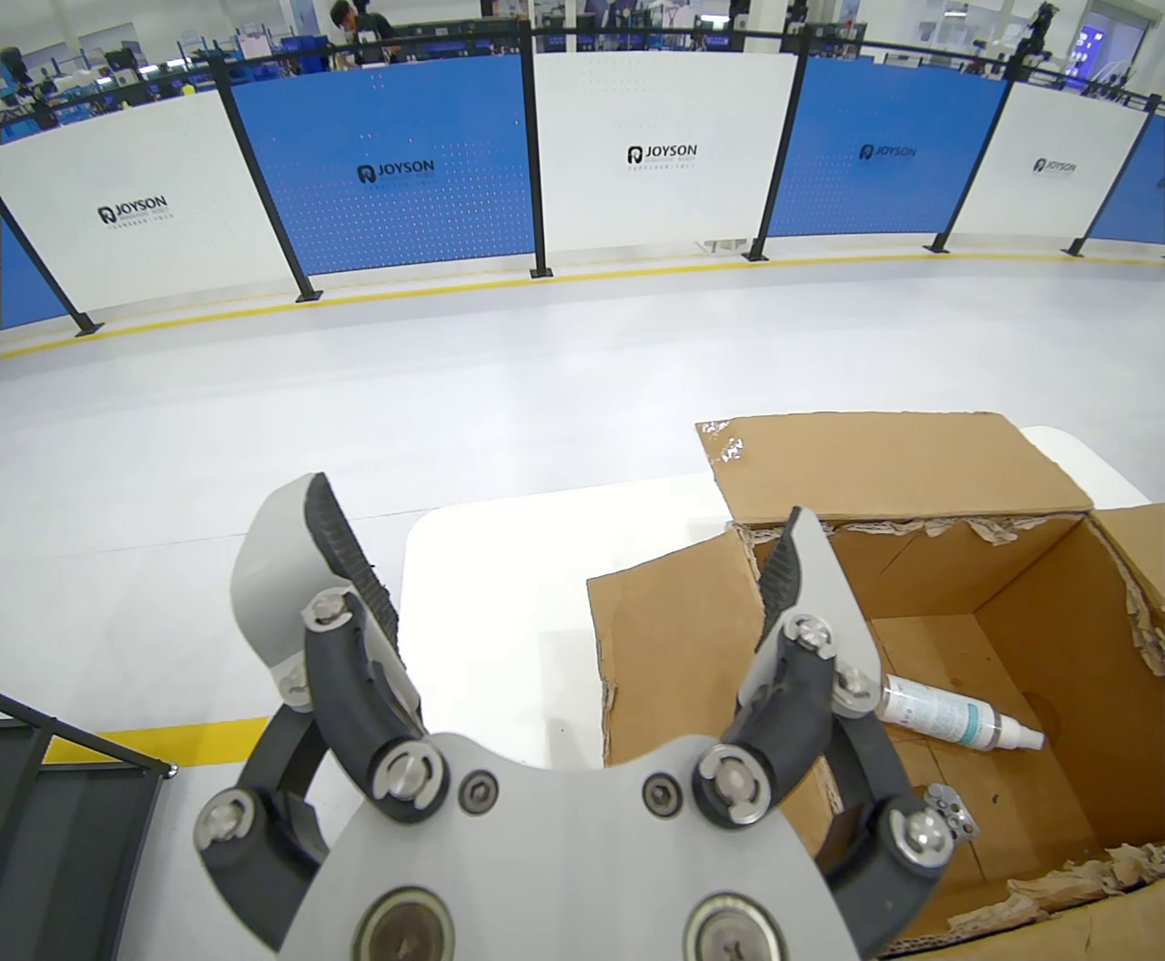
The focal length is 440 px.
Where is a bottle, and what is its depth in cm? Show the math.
Position in the image: (955, 713)
Opposite edges: (956, 744), (969, 697)
Size in the image = √((969 − 956)² + (744 − 697)²) = 49 px
Physical size ≈ 3.8 cm
Depth = focal length × physical size ÷ size in the image = 440 × 3.8 ÷ 49 = 34.1 cm
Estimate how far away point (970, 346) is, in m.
2.094
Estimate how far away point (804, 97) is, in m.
2.229
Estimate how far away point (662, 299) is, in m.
2.459
